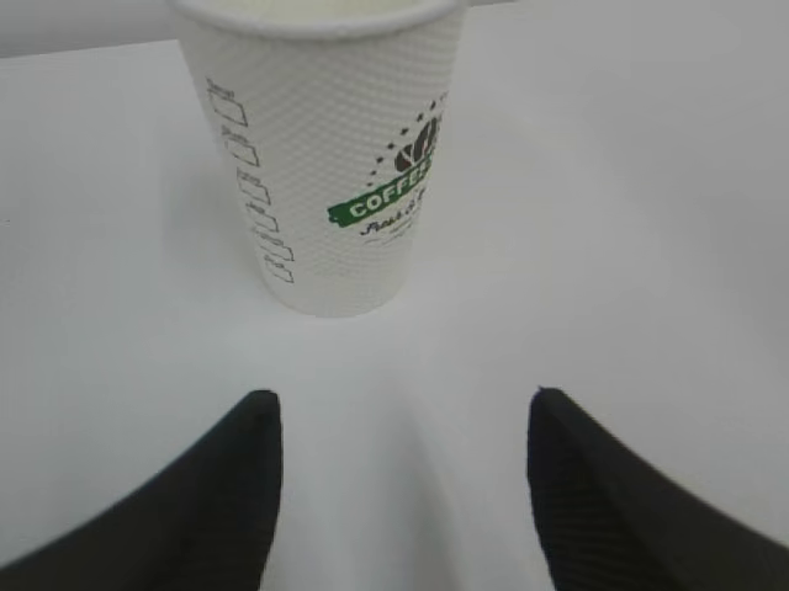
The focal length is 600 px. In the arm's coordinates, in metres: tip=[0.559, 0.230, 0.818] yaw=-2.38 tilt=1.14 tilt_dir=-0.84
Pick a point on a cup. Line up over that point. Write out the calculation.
Cup: pixel (327, 161)
Going straight down, the gripper lands at: (389, 558)
Offset right in the picture ≈ -0.021 m
Offset up in the picture ≈ 0.070 m
Picture right, in the arm's axes = (cos(yaw), sin(yaw)) = (cos(-2.38), sin(-2.38)) = (-0.724, -0.690)
Picture up, in the arm's axes = (-sin(yaw), cos(yaw)) = (0.690, -0.724)
Move = offset right · picture right + offset up · picture up = -0.021 · (-0.724, -0.690) + 0.070 · (0.690, -0.724) = (0.064, -0.036) m
Target = tip + move = (0.559, 0.230) + (0.064, -0.036) = (0.623, 0.194) m
Distance to move = √(0.064² + (-0.036)²) = 0.073 m
Already lined up (within 0.02 m)? 0.073 ≥ 0.02, so no
